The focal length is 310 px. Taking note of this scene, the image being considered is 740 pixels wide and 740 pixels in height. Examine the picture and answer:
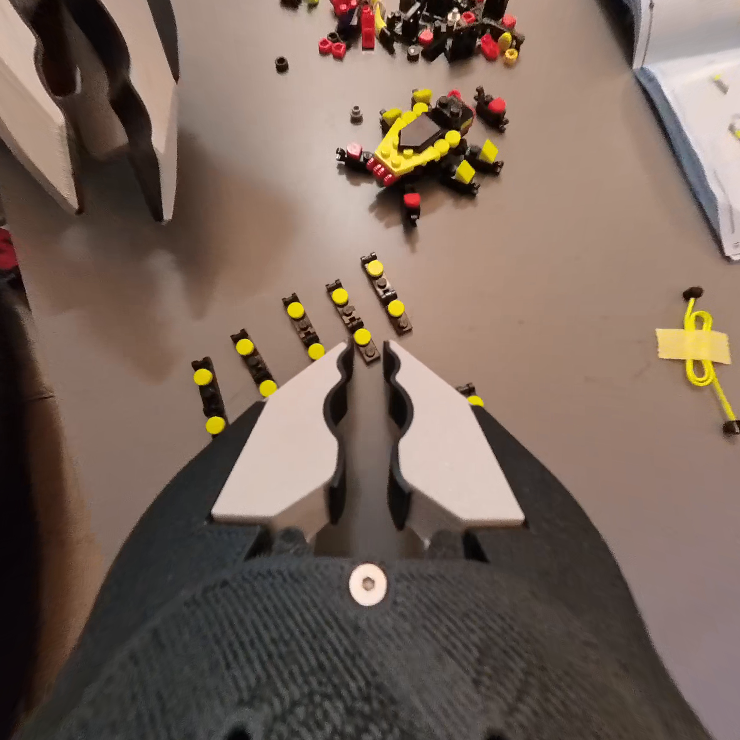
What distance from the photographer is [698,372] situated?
153 mm

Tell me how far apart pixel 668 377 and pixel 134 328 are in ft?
0.88

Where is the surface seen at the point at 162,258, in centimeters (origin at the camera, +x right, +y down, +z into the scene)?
(-11.2, -6.0, 16.8)

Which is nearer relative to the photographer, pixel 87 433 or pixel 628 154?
pixel 87 433

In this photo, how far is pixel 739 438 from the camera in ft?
0.48

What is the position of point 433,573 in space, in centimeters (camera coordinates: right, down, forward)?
(1.1, 3.4, 5.1)

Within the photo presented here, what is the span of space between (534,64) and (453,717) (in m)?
0.29

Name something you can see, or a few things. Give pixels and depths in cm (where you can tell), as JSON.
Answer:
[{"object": "instruction booklet", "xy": [697, 120], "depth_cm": 17.9}, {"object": "grey table", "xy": [520, 280], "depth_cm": 16.4}, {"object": "taped yellow string", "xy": [697, 348]}]

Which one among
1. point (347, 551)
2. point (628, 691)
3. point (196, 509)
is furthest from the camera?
point (347, 551)

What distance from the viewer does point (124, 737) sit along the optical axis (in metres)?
0.04

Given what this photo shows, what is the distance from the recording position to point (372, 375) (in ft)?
0.51

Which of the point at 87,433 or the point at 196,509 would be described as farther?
the point at 87,433

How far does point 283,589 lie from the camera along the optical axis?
4.9 cm

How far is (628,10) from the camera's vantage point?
20.2 centimetres

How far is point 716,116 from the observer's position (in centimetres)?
18.0

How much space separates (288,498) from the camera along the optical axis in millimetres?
67

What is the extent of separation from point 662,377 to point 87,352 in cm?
28.7

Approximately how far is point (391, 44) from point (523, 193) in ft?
0.42
